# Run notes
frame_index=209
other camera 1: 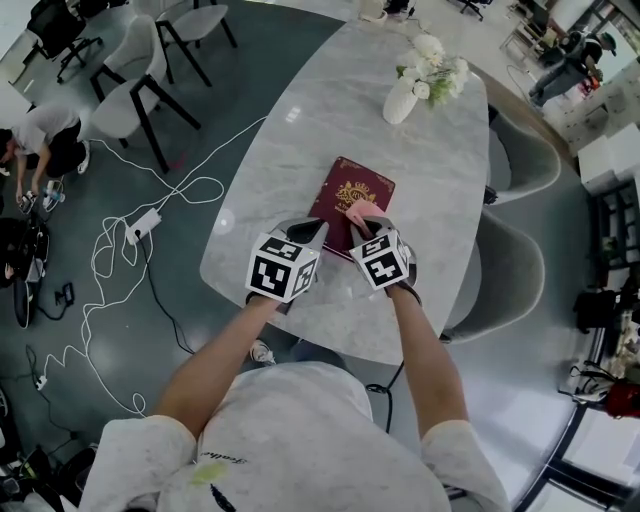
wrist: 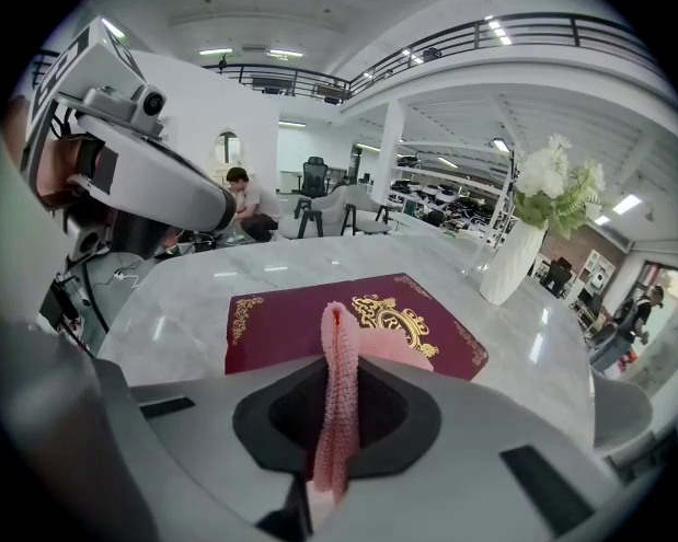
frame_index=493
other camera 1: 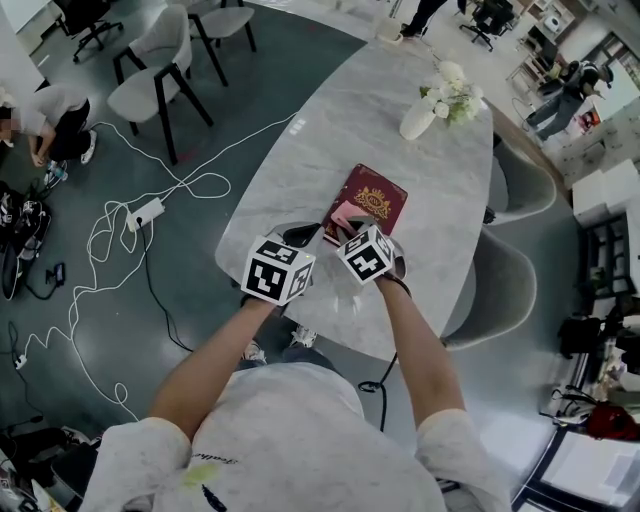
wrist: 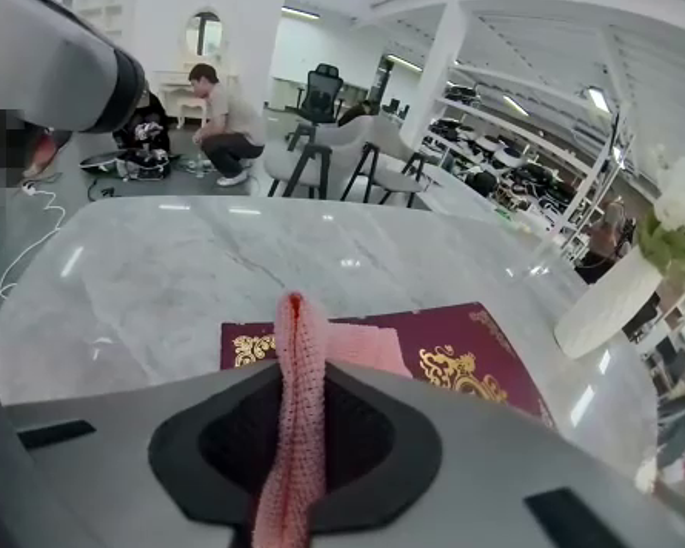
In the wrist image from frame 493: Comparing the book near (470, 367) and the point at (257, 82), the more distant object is the point at (257, 82).
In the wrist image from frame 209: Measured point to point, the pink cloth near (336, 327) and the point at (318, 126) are 5.56 m apart.
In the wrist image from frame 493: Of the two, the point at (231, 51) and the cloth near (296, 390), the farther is the point at (231, 51).
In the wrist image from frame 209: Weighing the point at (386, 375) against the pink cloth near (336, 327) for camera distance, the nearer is the point at (386, 375).
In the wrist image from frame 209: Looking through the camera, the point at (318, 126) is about 3.78 m away.
